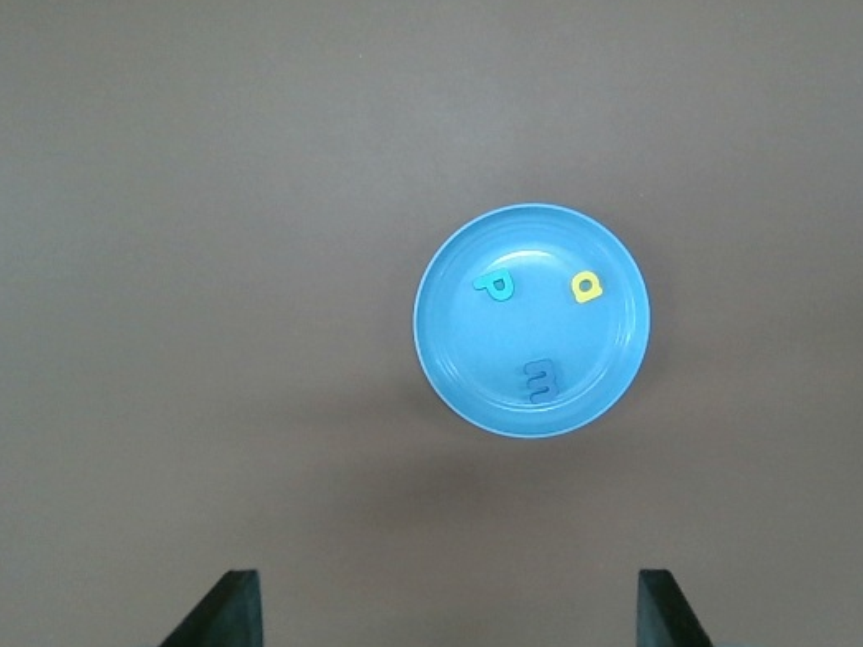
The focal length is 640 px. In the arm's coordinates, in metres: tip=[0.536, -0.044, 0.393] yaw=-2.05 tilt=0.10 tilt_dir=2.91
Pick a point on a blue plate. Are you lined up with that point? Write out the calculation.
Blue plate: pixel (454, 360)
Going straight down, the gripper lands at: (468, 330)
Error right in the picture ≈ -0.012 m
Error up in the picture ≈ -0.025 m
Picture right, in the arm's axes = (cos(yaw), sin(yaw)) = (cos(-2.05), sin(-2.05)) = (-0.461, -0.887)
Picture up, in the arm's axes = (-sin(yaw), cos(yaw)) = (0.887, -0.461)
Move = error right × picture right + error up × picture up = -0.012 × (-0.461, -0.887) + (-0.025) × (0.887, -0.461) = (-0.017, 0.022) m
Target = tip + move = (0.536, -0.044) + (-0.017, 0.022) = (0.519, -0.022) m
Length of the move = √((-0.017)² + 0.022²) = 0.028 m
Lined up (within 0.02 m)? 0.028 ≥ 0.02, so no
